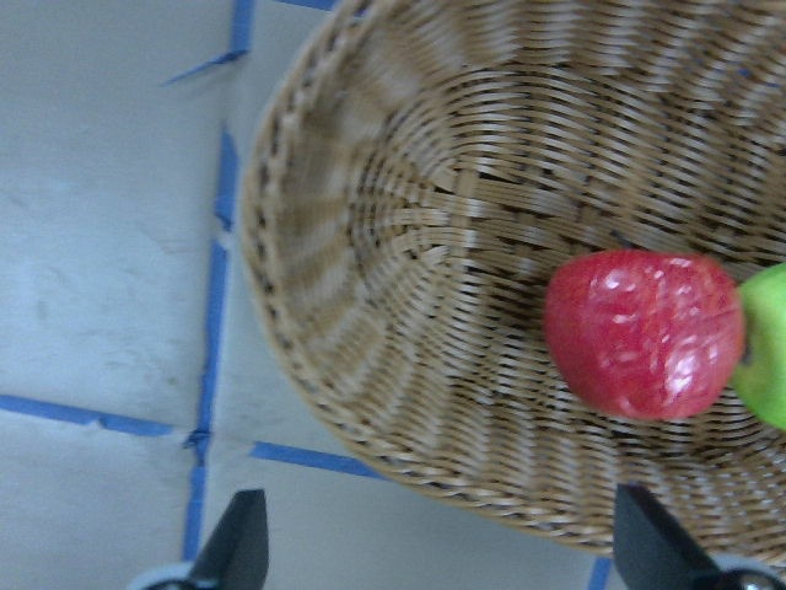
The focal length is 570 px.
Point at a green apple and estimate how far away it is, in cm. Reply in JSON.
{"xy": [759, 375], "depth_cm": 25.2}
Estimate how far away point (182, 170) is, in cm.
28.8
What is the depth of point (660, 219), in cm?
28.5
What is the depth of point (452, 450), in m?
0.272
